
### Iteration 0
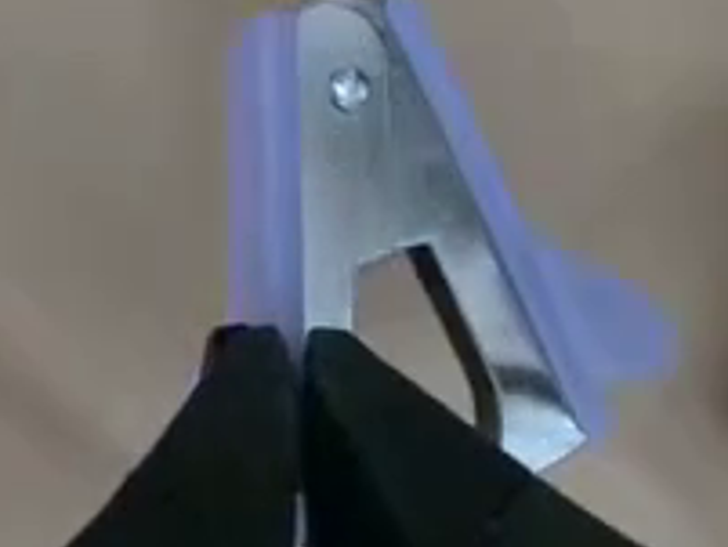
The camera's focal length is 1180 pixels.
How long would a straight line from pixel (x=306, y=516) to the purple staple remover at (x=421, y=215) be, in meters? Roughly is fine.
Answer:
0.04 m.
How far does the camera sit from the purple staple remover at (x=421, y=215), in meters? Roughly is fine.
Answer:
0.12 m.
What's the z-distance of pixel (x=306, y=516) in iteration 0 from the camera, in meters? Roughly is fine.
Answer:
0.09 m.

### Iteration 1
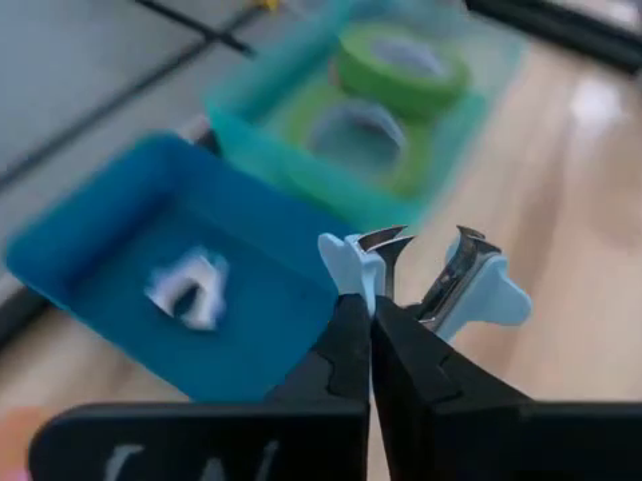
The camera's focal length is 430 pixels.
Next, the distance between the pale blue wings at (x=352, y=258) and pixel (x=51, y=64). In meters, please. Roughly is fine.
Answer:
1.97 m.
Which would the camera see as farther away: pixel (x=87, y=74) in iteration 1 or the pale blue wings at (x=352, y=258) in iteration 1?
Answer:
Pixel (x=87, y=74) in iteration 1.
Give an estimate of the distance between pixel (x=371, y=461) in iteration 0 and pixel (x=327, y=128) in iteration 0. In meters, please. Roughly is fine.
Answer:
0.05 m.
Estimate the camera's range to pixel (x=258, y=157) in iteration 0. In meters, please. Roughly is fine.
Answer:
0.12 m.
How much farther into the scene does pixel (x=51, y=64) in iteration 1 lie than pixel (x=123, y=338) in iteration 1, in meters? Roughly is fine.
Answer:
1.38 m.
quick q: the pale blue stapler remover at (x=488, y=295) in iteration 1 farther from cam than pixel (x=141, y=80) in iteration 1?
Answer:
No.
